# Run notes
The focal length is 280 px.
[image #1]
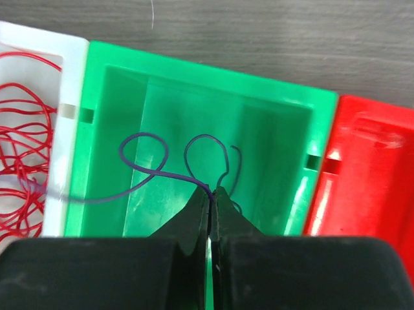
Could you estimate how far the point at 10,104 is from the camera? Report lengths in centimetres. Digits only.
20.9
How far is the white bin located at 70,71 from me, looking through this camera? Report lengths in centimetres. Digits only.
13.3
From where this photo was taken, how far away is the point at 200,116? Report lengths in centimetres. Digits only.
21.1
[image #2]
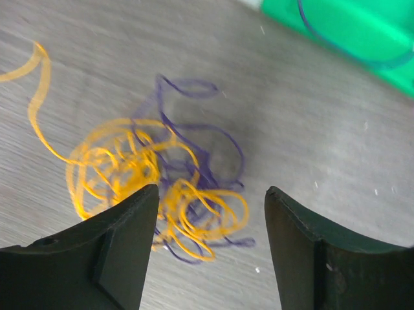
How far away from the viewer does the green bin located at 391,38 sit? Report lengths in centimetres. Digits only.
15.1
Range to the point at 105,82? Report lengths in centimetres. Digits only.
22.7
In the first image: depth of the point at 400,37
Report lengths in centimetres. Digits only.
19.8
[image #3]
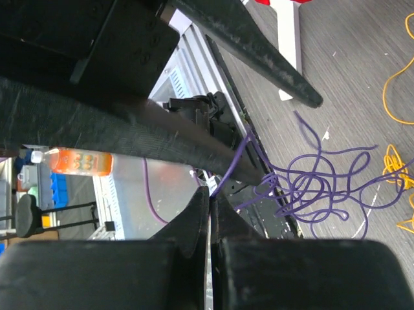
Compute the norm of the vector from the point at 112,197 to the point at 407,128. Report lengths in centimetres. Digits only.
74.7
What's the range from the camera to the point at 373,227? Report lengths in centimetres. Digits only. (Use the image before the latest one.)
21.3
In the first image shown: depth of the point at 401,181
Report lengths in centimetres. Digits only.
21.2
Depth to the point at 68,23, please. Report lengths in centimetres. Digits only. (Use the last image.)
9.7
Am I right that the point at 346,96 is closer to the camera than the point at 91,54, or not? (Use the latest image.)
nope
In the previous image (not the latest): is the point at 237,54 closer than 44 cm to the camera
yep
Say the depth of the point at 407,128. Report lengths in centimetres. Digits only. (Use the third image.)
32.8
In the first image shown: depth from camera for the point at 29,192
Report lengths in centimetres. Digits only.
21.2
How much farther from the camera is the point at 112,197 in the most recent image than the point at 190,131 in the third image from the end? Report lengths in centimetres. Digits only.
62.4
